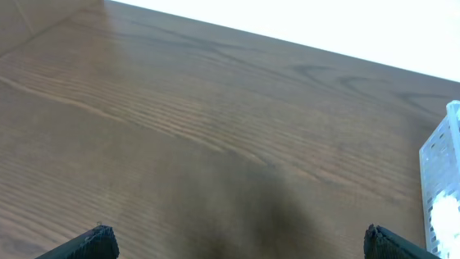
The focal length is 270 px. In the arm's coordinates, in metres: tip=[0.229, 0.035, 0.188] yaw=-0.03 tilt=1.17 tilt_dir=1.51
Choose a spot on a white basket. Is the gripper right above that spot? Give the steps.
White basket: pixel (458, 152)
Where the gripper would land: below the image
Gap right in the image ≈ 0.258 m
Gap up in the image ≈ 0.154 m
Image right, in the arm's axes = (cos(yaw), sin(yaw)) = (cos(-0.03), sin(-0.03)) = (1.000, -0.030)
Image up, in the arm's axes = (-sin(yaw), cos(yaw)) = (0.030, 1.000)
Move = gap right × image right + gap up × image up = 0.258 × (1.000, -0.030) + 0.154 × (0.030, 1.000) = (0.263, 0.146) m
Goal = tip + move = (0.229, 0.035) + (0.263, 0.146) = (0.492, 0.181) m
Distance to move = √(0.263² + 0.146²) = 0.301 m
Lined up (within 0.02 m)? 0.301 ≥ 0.02, so no
